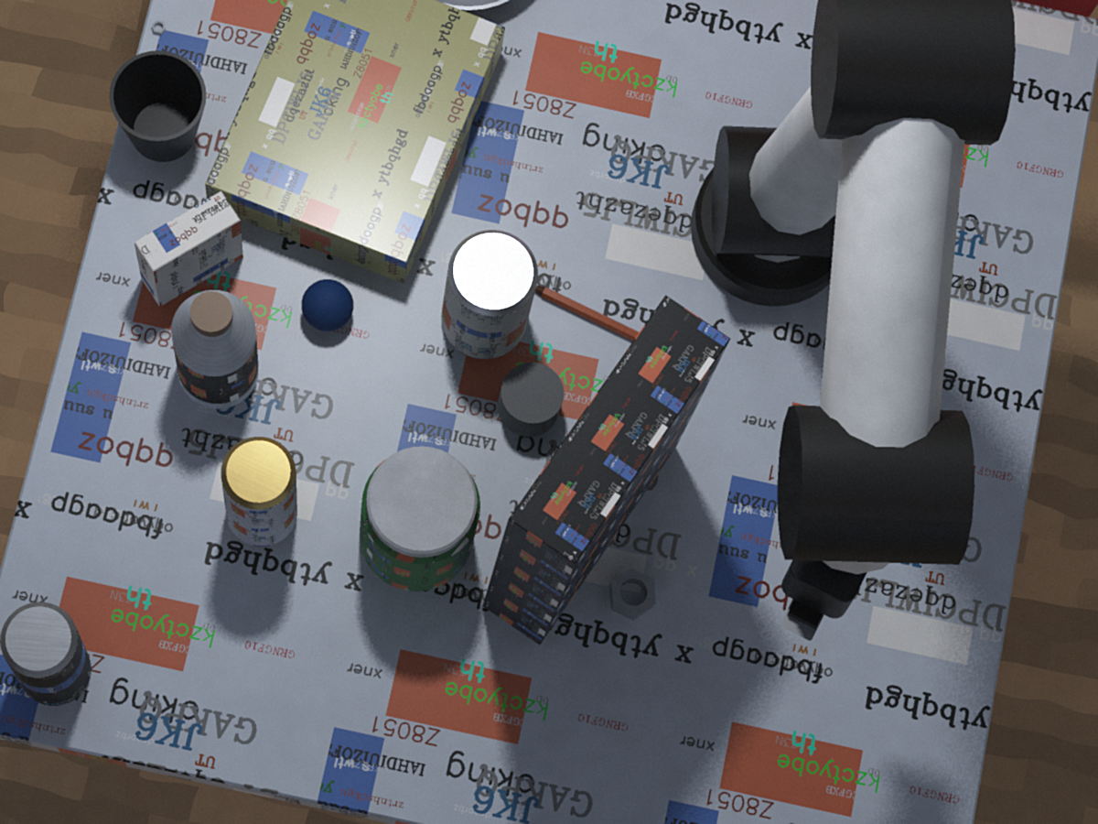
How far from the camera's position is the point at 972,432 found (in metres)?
2.193

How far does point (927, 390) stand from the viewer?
1.693 metres

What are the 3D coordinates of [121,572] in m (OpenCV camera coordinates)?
(-0.318, 0.119, 2.112)

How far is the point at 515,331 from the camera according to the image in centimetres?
212.7

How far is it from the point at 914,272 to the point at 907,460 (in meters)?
0.113

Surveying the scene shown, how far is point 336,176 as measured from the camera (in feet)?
7.048

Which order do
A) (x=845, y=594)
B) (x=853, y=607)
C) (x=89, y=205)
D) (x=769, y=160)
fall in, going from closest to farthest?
1. (x=845, y=594)
2. (x=769, y=160)
3. (x=853, y=607)
4. (x=89, y=205)

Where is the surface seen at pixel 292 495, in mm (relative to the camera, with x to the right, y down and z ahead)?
(-183, 60, 2025)

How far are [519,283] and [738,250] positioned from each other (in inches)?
6.81

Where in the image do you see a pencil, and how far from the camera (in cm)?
(586, 312), 218.4 cm

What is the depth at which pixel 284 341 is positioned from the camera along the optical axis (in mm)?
2168

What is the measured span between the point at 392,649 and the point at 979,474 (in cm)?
47.2

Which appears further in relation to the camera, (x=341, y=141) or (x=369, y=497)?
(x=341, y=141)

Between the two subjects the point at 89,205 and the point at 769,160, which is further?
the point at 89,205

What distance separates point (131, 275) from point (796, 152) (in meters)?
0.563

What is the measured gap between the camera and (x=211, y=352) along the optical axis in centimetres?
203.4

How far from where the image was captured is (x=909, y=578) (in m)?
2.159

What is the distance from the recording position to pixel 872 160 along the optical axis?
1.665 m
